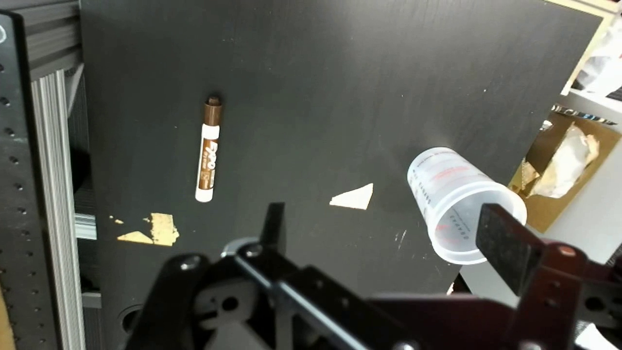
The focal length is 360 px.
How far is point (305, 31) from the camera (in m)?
0.343
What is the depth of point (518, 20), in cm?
35.8
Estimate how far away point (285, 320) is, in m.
0.097
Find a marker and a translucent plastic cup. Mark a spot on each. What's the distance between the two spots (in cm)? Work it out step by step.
Marker: at (208, 150), depth ≈ 38.3 cm
Translucent plastic cup: at (441, 189), depth ≈ 35.3 cm
Difference in the image plane ≈ 24.3 cm
Depth difference = 38.3 - 35.3 = 3.0 cm
Total distance = sqrt(difference in the image plane^2 + depth difference^2) = sqrt(24.3^2 + 3.0^2) = 24.5 cm
